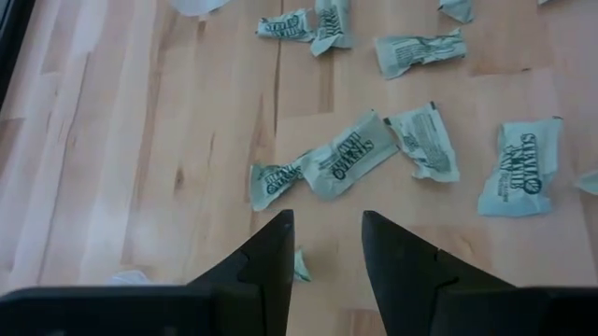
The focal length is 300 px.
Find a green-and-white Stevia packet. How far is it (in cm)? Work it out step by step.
Position in the image: (514, 197)
Endpoints: (513, 216), (526, 122)
Size in the image = √((526 - 513)² + (216 - 122)²) = 95 px
Actual size ≈ 5.2 cm
Distance = focal length × actual size / size in the image = 300 × 5.2 / 95 = 16.4 cm
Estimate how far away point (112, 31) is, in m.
0.32
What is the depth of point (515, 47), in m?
0.18
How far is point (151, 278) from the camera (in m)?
0.23
